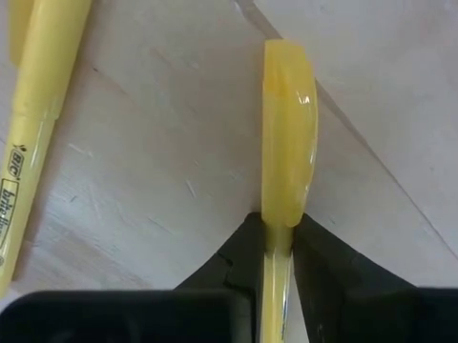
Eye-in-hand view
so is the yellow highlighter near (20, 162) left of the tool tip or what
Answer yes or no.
yes
